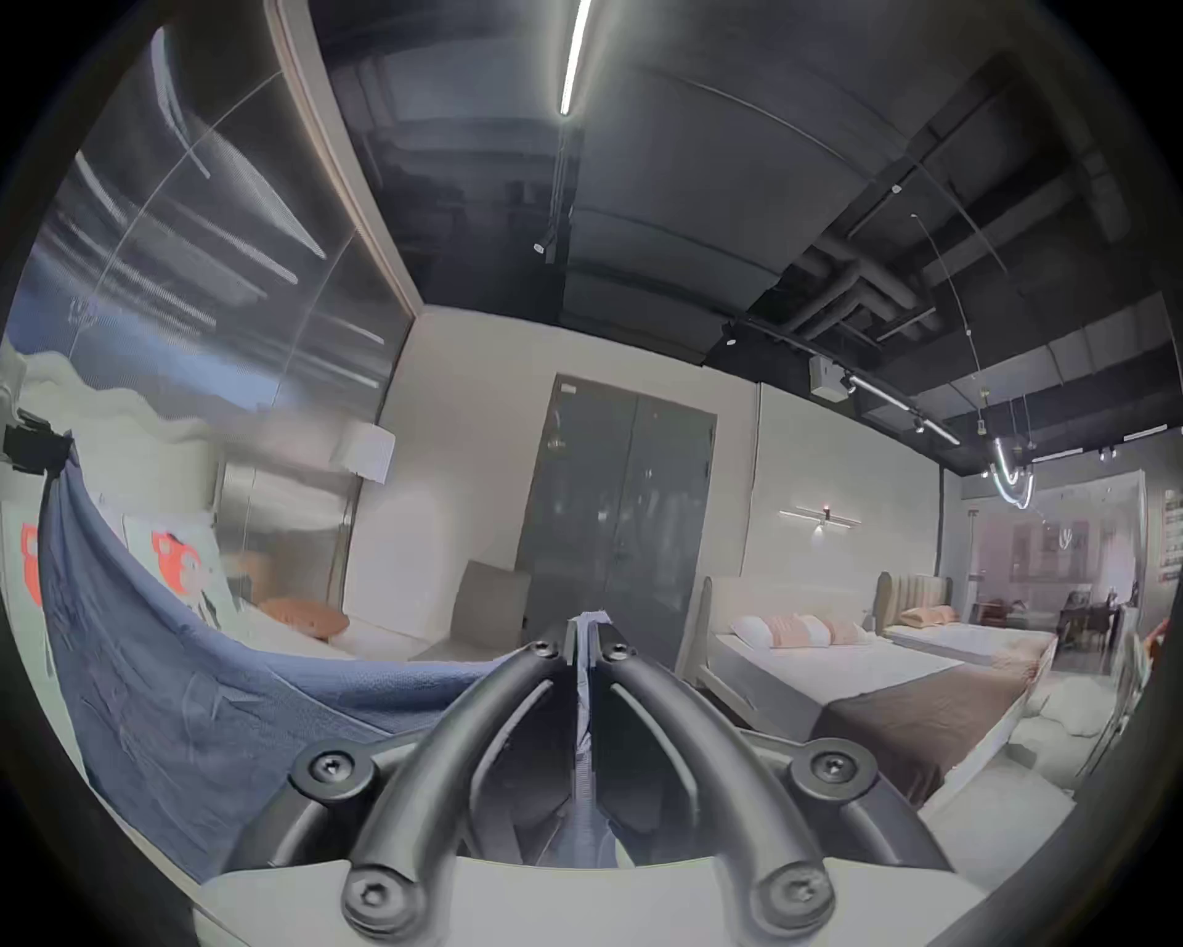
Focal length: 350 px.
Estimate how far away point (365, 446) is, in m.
1.785
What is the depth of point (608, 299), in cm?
243.4
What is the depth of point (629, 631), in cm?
265.2
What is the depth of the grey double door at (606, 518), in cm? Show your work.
Real size ≈ 146.3 cm
Edges: (527, 501), (700, 539)
Apparent size = √((700 − 527)² + (539 − 501)²) = 177 px
Distance from the camera = focal length × real size ÷ apparent size = 350 × 146.3 ÷ 177 = 289.3 cm
